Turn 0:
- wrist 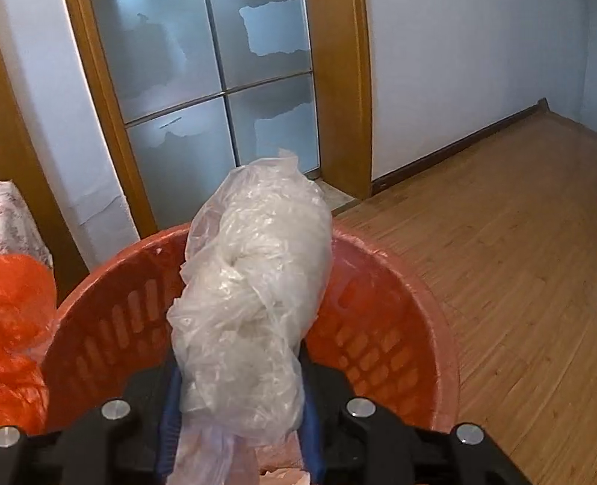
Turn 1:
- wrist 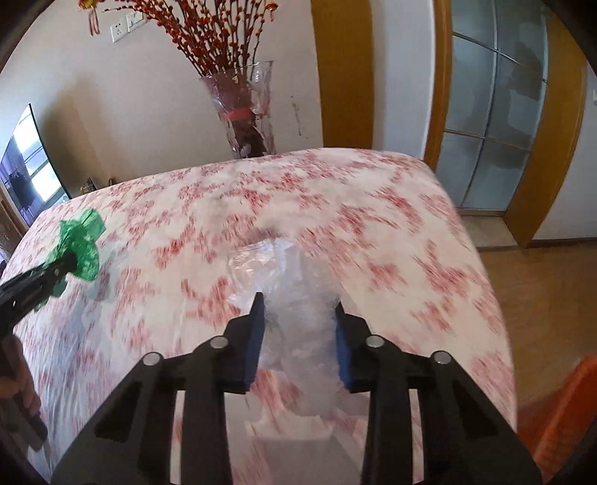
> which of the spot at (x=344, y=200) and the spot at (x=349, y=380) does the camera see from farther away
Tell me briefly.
That would be the spot at (x=344, y=200).
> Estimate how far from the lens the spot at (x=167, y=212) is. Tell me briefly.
It's 26 cm away.
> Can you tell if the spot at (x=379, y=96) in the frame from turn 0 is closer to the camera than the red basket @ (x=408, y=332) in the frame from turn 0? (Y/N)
N
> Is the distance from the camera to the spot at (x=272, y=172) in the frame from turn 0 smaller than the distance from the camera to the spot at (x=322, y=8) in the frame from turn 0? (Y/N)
Y
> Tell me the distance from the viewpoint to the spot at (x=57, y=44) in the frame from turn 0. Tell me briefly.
The camera is 69 cm from the spot at (x=57, y=44) in the frame from turn 0.
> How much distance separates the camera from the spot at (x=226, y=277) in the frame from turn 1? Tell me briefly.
That's 18 cm.
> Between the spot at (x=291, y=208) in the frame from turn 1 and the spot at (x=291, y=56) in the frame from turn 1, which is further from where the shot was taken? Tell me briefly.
The spot at (x=291, y=56) in the frame from turn 1 is further away.
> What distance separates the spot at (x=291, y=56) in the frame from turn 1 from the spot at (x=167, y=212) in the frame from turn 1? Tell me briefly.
They're about 55 cm apart.
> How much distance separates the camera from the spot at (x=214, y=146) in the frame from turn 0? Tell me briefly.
147 cm.
